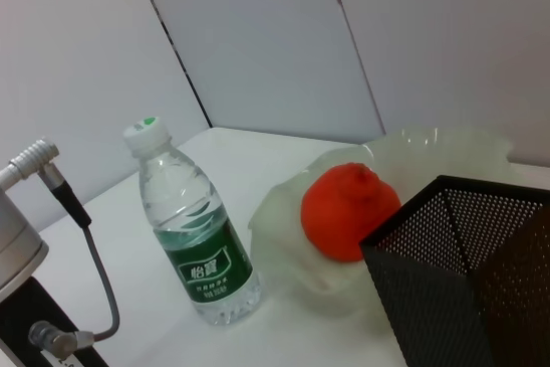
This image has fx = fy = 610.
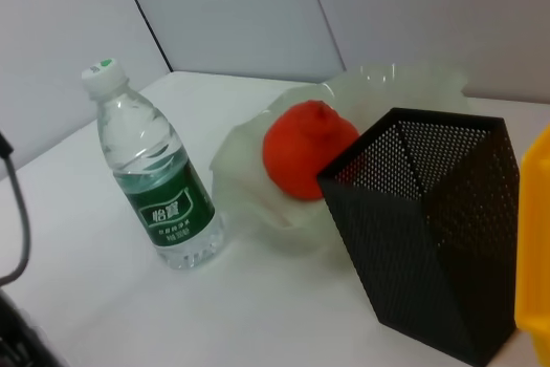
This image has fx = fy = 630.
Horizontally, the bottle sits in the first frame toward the left.
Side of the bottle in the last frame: left.
